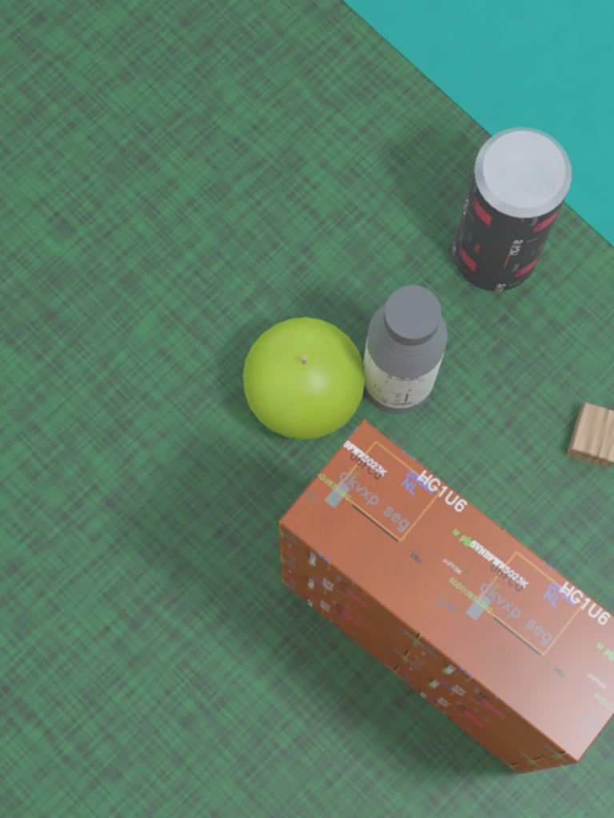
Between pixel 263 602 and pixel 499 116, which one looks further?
pixel 499 116

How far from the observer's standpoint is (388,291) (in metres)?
0.99

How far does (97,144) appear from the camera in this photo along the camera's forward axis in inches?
39.73

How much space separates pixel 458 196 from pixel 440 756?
1.137 ft

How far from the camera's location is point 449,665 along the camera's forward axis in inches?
29.32

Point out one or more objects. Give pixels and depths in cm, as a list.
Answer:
- box (452, 604): 73.7 cm

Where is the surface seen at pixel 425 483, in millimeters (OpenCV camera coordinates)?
(56, 35, 751)

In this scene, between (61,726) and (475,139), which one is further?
(475,139)

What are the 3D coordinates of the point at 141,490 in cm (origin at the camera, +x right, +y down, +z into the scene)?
(-10.0, 4.9, 95.4)

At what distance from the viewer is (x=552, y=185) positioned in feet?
2.82

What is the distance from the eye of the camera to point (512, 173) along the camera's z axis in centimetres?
86.2

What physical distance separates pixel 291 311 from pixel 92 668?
248 mm

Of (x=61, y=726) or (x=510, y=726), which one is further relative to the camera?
(x=61, y=726)

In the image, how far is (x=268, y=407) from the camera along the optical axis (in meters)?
0.91

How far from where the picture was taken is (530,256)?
0.93m

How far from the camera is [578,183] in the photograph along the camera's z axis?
1812 millimetres

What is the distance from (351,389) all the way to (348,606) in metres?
0.15

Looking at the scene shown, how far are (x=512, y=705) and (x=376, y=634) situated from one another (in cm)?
12.7
